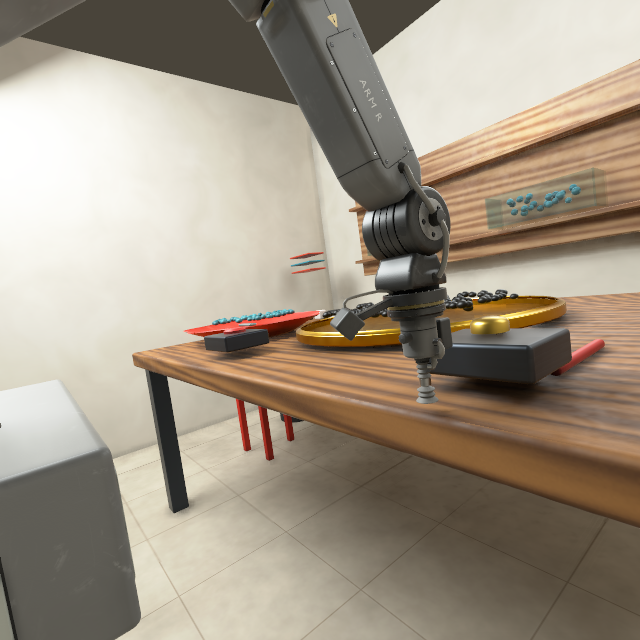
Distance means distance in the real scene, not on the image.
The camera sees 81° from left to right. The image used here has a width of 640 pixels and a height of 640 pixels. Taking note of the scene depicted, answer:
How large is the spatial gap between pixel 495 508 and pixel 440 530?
0.798ft

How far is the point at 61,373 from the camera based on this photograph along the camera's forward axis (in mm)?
2219

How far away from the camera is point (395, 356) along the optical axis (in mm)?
782

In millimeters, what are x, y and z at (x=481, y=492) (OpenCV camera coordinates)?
(642, 686, 1482)

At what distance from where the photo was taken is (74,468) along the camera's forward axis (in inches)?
5.74

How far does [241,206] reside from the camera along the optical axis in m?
2.972

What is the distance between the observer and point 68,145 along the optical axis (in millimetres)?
2268

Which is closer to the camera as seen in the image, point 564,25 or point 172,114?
point 564,25

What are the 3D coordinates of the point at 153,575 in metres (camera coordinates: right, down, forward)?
(-0.565, 0.867, 1.265)

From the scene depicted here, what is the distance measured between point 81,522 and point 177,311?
2664 mm

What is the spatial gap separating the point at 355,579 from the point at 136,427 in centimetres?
187.7

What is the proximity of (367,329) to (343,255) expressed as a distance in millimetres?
2230

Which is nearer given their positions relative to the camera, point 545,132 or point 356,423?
point 356,423

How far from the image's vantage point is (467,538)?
1.238 m

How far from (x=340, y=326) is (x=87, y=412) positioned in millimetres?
2476

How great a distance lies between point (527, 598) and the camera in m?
0.986

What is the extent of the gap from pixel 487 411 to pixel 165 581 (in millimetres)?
1315

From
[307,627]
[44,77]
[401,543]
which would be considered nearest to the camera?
[307,627]

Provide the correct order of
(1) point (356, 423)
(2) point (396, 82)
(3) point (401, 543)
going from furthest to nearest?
(2) point (396, 82), (3) point (401, 543), (1) point (356, 423)

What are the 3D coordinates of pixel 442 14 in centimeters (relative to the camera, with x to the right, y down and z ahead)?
(75.7, -188.9, 230.6)

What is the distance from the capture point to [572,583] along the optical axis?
1.013m

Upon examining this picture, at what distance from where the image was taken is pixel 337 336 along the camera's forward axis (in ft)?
3.029

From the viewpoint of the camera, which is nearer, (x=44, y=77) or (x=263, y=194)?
(x=44, y=77)
